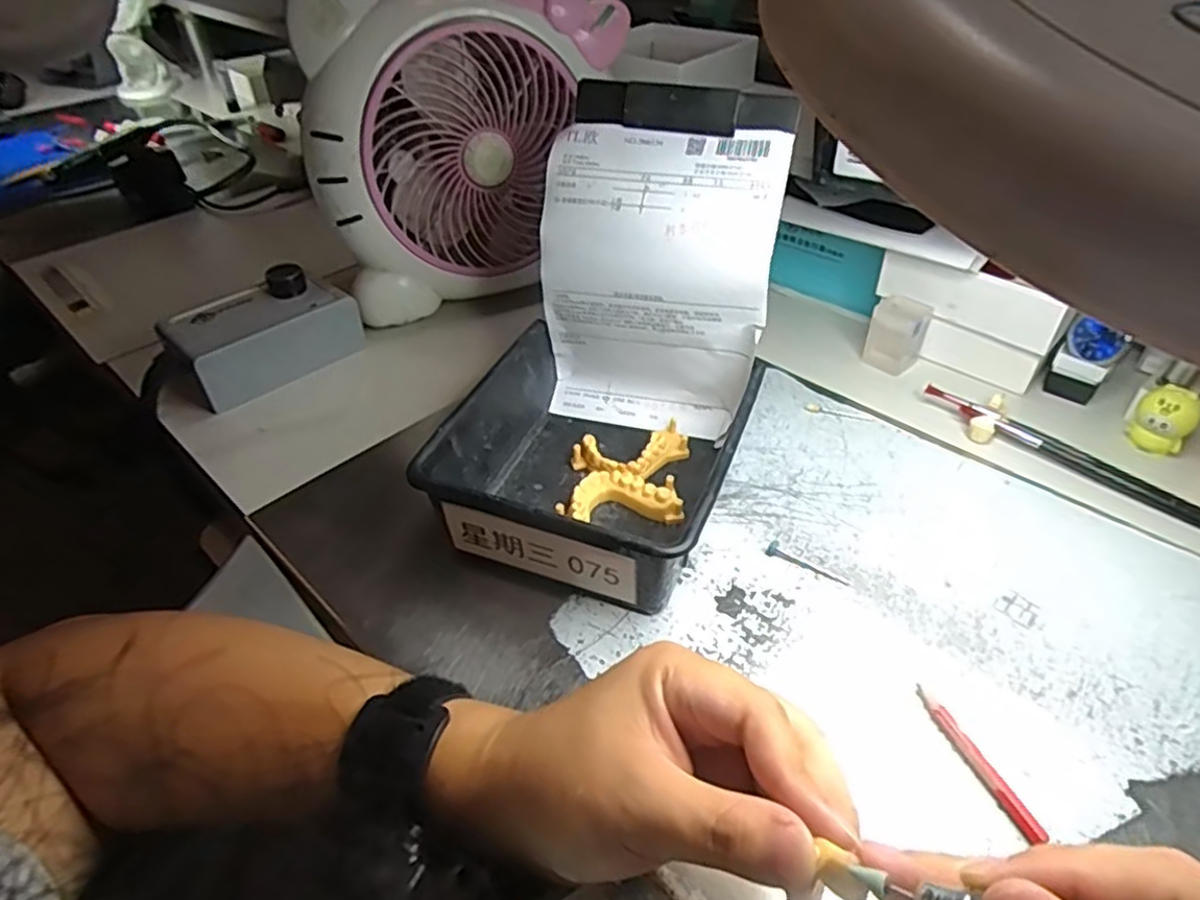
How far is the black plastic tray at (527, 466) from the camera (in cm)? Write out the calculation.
Endpoints: (419, 450), (697, 543)
Actual span ≈ 17.8 cm
Span in pixels = √((697 − 419)² + (543 − 450)²) = 293 px
Focal length ≈ 710 px
Depth = focal length × actual span ÷ span in pixels = 710 × 17.8 ÷ 293 = 43.1 cm
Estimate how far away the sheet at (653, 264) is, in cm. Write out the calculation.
Endpoints: (682, 133), (682, 434)
Actual span ≈ 20.0 cm
Span in pixels = 434 − 133 = 301 px
Depth = focal length × actual span ÷ span in pixels = 710 × 20.0 ÷ 301 = 47.2 cm
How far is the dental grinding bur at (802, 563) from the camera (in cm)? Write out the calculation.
Endpoints: (769, 543), (846, 586)
Actual span ≈ 5.1 cm
Span in pixels = √((846 − 769)² + (586 − 543)²) = 88 px
Depth = focal length × actual span ÷ span in pixels = 710 × 5.1 ÷ 88 = 41.1 cm
